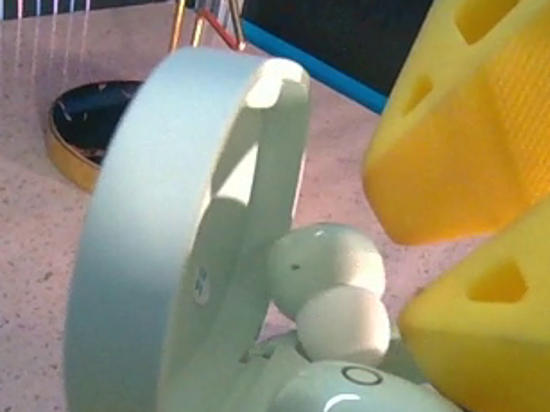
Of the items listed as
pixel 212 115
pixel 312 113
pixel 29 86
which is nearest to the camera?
pixel 212 115

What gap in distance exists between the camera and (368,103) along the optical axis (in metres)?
0.735

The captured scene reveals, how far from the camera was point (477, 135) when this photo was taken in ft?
0.284

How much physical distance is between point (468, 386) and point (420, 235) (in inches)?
1.19

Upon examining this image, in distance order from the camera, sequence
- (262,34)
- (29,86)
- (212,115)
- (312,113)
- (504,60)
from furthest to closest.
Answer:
(262,34)
(312,113)
(29,86)
(504,60)
(212,115)

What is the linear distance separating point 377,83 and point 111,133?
14.01 inches

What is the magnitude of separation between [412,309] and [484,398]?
12 mm

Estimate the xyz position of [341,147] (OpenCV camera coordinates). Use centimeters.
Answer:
(5.9, -5.0, 61.2)

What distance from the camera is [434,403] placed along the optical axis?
0.214 ft

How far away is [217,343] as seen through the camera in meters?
0.088

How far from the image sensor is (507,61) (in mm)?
81

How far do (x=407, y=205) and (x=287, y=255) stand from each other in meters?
0.017

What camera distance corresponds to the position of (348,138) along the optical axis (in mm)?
634

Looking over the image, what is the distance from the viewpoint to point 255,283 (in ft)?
0.329

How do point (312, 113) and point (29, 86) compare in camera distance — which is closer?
point (29, 86)

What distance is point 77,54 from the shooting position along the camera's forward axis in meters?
0.634

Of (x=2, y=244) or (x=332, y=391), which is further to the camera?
(x=2, y=244)

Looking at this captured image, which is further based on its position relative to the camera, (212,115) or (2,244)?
(2,244)

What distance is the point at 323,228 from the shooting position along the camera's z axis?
95 millimetres

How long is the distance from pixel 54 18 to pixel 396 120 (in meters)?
0.650

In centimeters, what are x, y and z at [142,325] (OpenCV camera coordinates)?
(-0.9, 0.9, 5.1)

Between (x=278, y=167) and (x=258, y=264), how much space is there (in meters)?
0.014

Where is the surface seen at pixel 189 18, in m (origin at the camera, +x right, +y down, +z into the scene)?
(-0.088, -0.198, 0.778)
